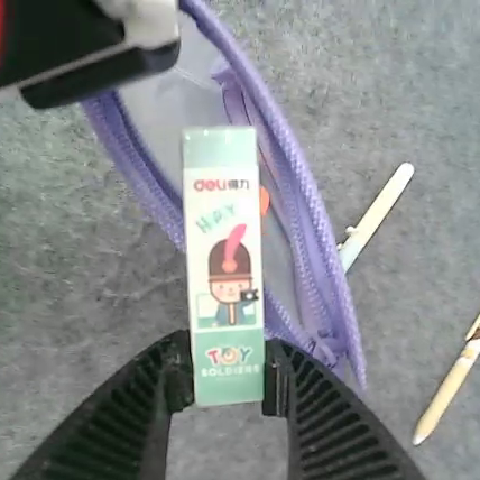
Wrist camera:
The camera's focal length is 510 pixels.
- the eraser located at (x=224, y=280) how wide
- 0.019 metres
- Work out how far the eraser located at (x=224, y=280) is from the camera's viewpoint.
- 0.126 metres
- Figure out the length of the eraser located at (x=224, y=280).
- 0.068 metres
